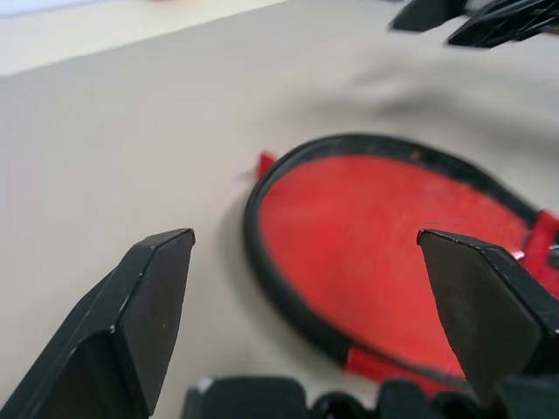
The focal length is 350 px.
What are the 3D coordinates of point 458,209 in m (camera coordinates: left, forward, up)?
(-0.122, 0.229, 0.002)

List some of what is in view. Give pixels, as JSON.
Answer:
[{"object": "case", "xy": [385, 254]}]

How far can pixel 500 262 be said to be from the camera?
0.07 meters

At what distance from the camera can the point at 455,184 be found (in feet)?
0.81

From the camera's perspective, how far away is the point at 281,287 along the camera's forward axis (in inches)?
6.80

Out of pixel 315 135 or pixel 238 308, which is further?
pixel 315 135

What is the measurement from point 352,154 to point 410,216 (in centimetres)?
6.5

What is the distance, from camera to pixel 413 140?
0.30 m

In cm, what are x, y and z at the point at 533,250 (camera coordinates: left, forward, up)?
(-15.8, 20.9, -2.4)

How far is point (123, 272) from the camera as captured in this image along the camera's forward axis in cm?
6.9

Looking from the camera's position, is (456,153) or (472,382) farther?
(456,153)

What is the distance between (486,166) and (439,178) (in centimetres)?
6.2

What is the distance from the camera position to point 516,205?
23.0 centimetres

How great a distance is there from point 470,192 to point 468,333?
194 mm

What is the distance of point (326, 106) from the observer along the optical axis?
0.32 m

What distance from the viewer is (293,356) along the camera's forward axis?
162 mm

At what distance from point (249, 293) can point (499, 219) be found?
0.561 feet

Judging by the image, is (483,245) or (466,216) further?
(466,216)
